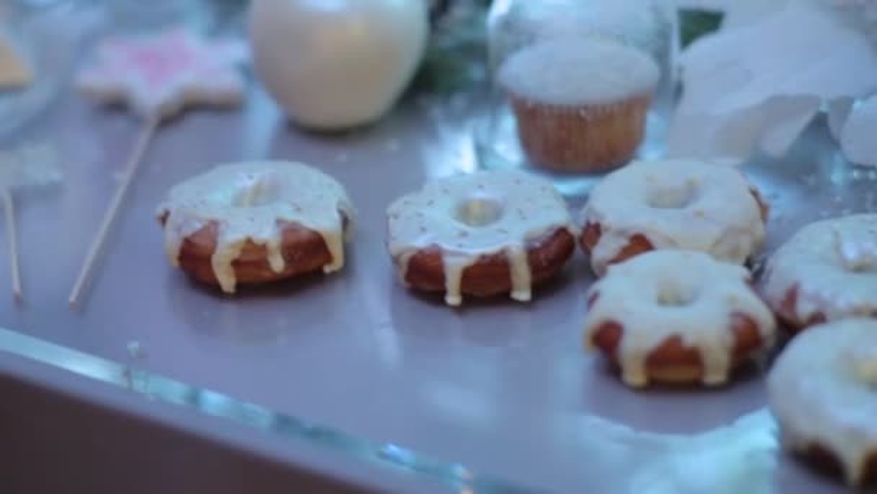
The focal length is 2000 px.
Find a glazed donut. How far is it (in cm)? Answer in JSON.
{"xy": [256, 223], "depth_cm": 80.9}
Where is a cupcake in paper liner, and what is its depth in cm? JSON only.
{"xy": [580, 101], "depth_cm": 87.4}
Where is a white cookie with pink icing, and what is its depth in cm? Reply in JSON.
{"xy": [165, 72], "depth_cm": 99.6}
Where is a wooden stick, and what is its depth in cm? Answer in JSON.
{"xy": [114, 208], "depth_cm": 89.3}
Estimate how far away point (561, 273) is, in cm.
81.9
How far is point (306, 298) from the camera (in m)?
0.820
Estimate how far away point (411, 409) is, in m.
0.748
